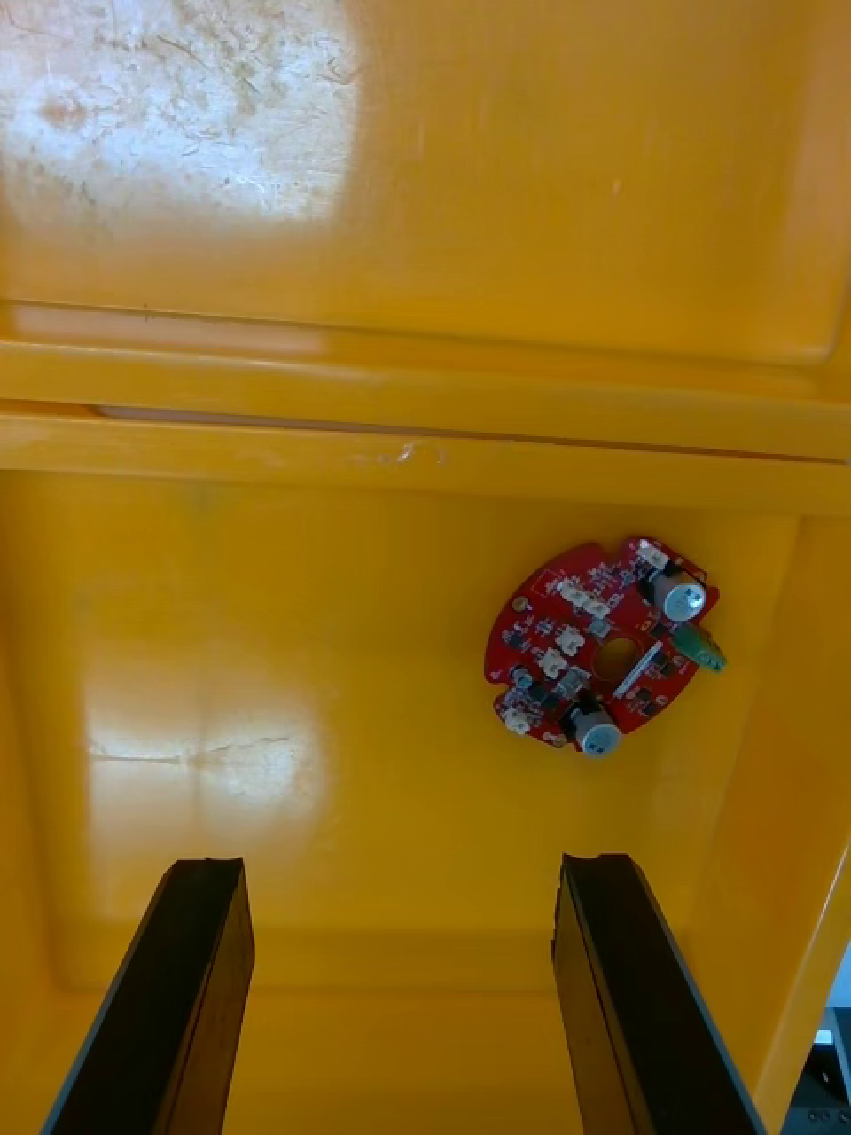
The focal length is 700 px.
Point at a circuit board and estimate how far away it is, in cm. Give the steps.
Pixel: (585, 621)
Edges: (500, 717), (697, 566)
Apparent span = √((697 - 500)² + (717 - 566)²) = 248 px
Real span ≈ 9.4 cm
Depth = focal length × real span / apparent span = 700 × 9.4 / 248 = 26.5 cm
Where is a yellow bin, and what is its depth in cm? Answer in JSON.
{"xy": [284, 380], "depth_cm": 17.5}
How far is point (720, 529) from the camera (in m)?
0.262
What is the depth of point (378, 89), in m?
0.207
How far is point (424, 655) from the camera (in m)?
0.274
